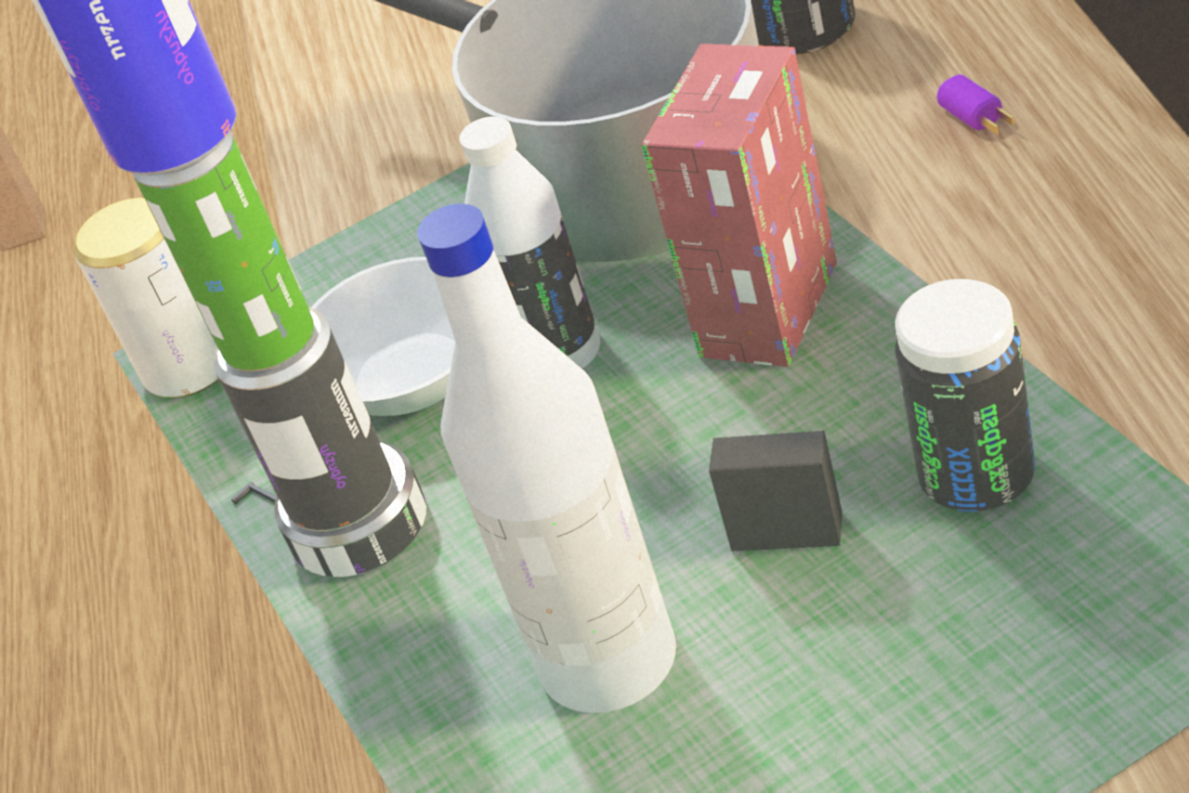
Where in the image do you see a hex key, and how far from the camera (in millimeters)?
[255, 490], 1227 millimeters

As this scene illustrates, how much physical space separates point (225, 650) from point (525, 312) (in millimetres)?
1116

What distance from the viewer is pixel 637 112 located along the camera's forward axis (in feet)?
4.03

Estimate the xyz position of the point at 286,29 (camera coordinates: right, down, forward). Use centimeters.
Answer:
(-25.2, -30.0, 163.2)

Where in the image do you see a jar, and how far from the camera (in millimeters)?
[965, 395], 1017 millimeters

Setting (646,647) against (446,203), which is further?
(446,203)

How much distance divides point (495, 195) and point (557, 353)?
9.74 inches

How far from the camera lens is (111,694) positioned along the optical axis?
219.8 cm

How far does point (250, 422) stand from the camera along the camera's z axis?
1.08m

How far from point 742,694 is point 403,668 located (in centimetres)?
19.4

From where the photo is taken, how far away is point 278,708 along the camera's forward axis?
2125 millimetres

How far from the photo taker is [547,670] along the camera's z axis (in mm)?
1035

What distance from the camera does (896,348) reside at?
1.04 meters

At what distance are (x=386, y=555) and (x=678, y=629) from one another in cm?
18.6

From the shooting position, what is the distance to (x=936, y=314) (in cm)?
102.5

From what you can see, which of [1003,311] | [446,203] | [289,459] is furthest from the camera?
[446,203]

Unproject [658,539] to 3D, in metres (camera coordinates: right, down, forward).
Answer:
(0.036, 0.081, 1.124)

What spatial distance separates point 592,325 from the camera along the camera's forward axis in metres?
1.24

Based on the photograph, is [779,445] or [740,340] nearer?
[779,445]
